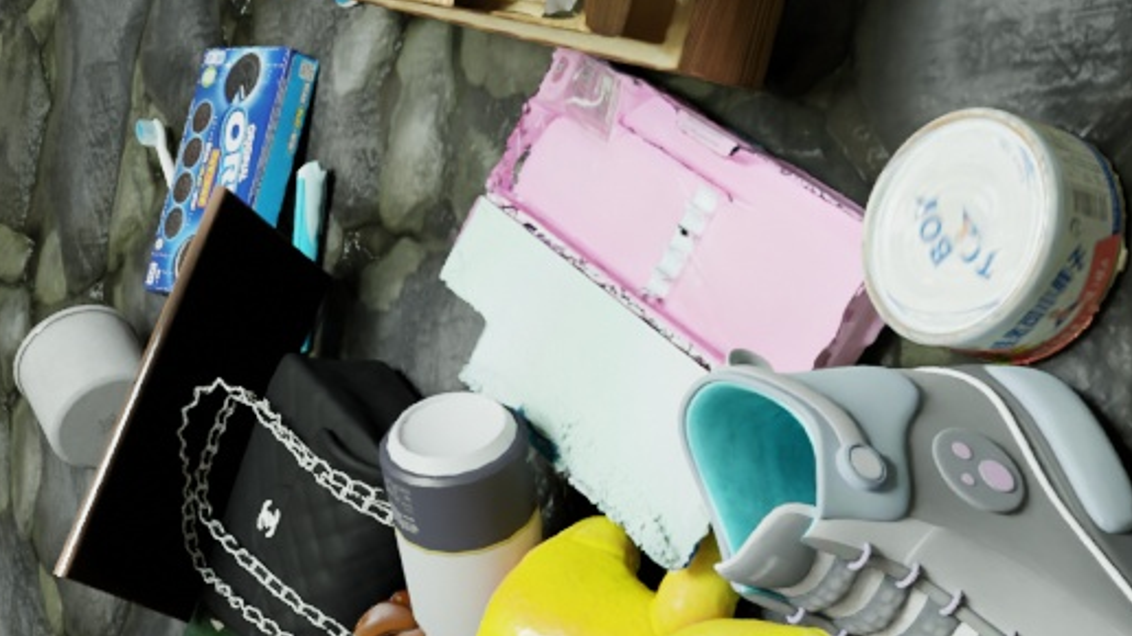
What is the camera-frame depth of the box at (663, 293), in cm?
86.2
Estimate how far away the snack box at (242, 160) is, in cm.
116.9
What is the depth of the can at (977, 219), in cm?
71.5
